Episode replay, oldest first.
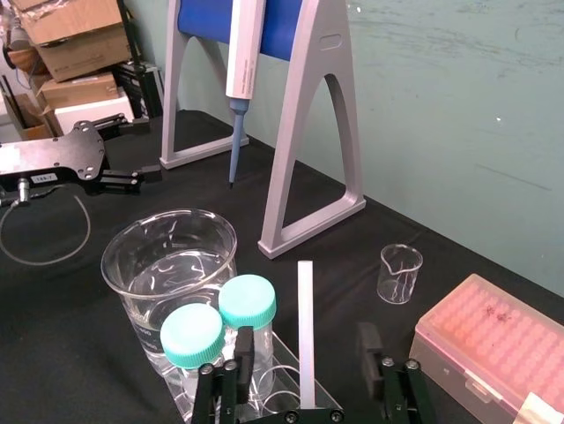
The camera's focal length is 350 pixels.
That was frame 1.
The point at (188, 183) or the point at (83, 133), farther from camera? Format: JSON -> {"answer": "point at (188, 183)"}
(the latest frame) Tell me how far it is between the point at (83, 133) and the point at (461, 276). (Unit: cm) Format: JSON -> {"answer_cm": 43.6}
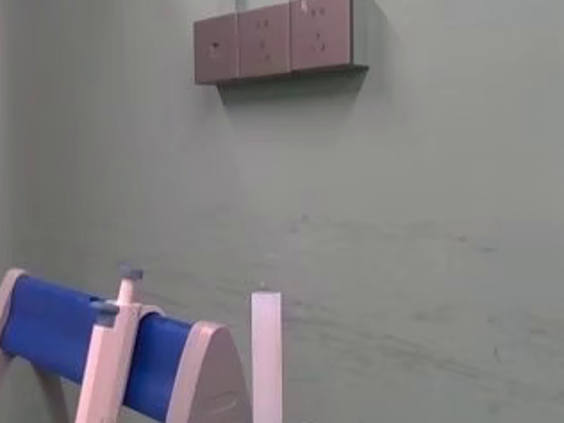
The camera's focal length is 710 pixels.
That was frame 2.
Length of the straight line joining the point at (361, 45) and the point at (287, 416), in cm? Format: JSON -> {"answer_cm": 47.7}
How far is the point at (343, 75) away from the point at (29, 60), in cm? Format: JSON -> {"answer_cm": 74.3}
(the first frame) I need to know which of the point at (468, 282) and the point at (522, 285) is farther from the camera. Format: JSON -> {"answer": "point at (522, 285)"}
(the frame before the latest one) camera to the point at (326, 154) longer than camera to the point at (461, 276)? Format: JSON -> {"answer": true}
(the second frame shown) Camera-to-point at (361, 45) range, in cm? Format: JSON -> {"answer_cm": 80.1}
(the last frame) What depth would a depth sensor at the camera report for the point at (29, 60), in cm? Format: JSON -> {"answer_cm": 131.1}
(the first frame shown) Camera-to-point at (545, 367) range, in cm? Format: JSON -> {"answer_cm": 24.1}
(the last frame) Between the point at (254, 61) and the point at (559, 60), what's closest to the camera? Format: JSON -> {"answer": "point at (559, 60)"}
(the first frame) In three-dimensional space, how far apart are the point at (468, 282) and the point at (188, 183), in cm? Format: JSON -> {"answer_cm": 41.4}
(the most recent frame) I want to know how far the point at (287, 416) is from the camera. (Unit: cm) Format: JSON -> {"answer_cm": 92.0}
